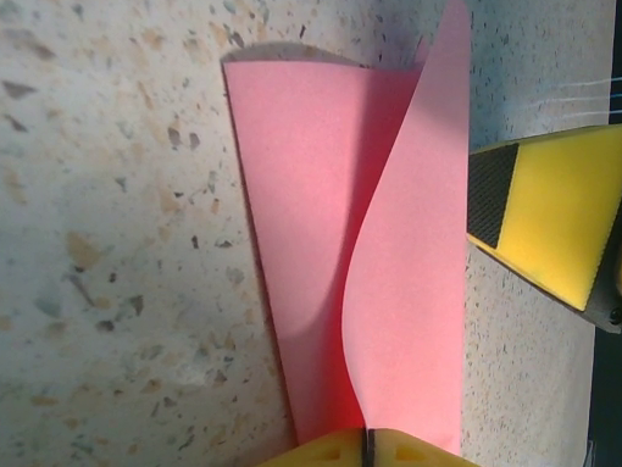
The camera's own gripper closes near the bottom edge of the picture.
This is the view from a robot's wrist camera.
### What's the depth of the paper at 355,153 in this frame? Roughly is fine.
9 cm

